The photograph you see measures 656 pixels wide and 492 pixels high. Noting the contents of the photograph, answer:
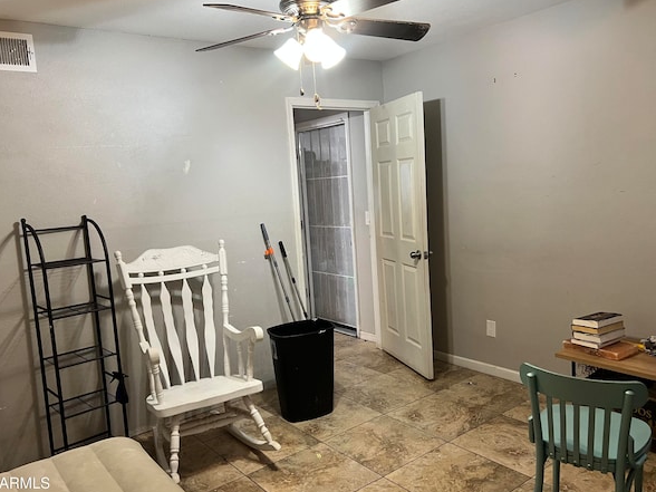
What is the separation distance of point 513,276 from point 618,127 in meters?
1.12

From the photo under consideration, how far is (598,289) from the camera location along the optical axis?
10.4 ft

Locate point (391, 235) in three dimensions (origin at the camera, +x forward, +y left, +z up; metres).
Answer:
(4.13, -0.49, 0.08)

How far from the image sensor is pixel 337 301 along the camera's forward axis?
5185 mm

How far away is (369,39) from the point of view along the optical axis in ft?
11.6

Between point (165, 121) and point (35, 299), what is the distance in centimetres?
125

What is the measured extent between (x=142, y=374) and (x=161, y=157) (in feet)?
4.30

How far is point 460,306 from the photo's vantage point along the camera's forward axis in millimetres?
3978

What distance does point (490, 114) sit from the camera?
3568 mm

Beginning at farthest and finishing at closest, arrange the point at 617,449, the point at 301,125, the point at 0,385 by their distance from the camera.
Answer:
the point at 301,125 > the point at 0,385 > the point at 617,449

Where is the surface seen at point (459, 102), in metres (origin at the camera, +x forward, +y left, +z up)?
(3.75, -0.92, 1.01)

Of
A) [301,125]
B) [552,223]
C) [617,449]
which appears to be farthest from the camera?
[301,125]

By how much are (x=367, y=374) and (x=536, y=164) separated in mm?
1893

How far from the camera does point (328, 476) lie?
265 cm

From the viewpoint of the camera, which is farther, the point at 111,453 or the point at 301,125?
the point at 301,125

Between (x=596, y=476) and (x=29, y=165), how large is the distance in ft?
10.5

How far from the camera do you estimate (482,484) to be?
2.51 metres

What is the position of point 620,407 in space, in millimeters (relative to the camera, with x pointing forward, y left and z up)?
(1811, -977, -540)

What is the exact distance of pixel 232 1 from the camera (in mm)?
2617

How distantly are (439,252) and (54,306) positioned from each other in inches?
103

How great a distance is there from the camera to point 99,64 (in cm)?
295

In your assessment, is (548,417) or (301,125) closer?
(548,417)
